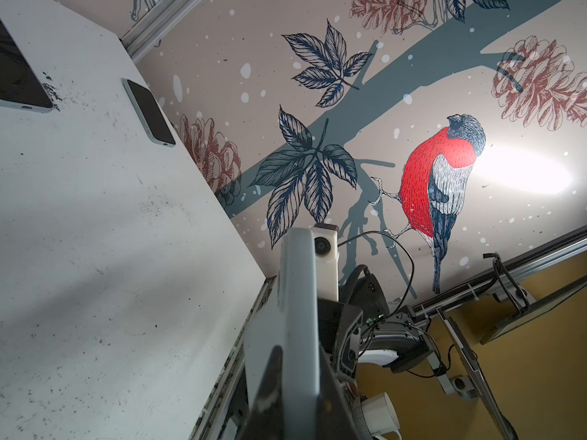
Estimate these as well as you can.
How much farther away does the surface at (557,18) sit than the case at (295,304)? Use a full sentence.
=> The additional distance from the camera to the surface at (557,18), beyond the case at (295,304), is 42.7 cm.
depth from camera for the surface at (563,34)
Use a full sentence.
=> The surface at (563,34) appears at a camera distance of 51.4 cm.
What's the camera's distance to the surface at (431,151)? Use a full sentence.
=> From the lens, the surface at (431,151) is about 61.5 cm away.
